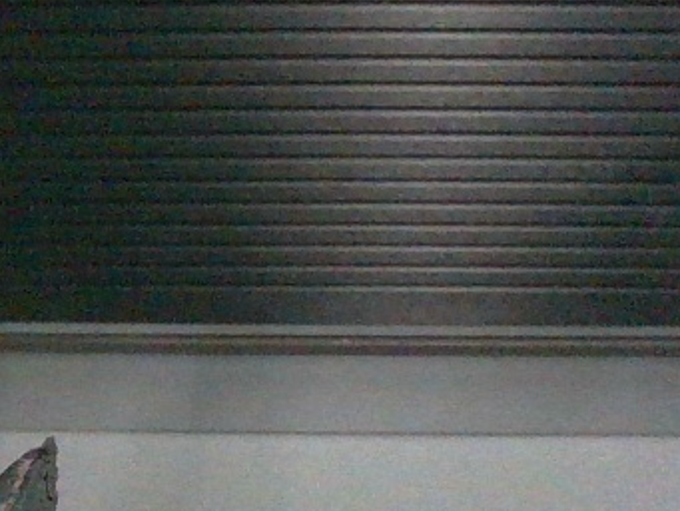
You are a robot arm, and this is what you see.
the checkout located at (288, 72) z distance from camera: 69.3 cm.
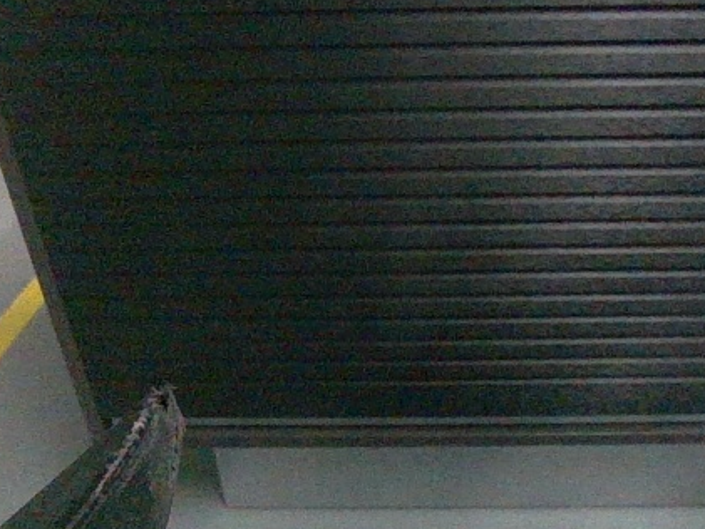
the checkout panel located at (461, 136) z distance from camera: 48.3 cm.
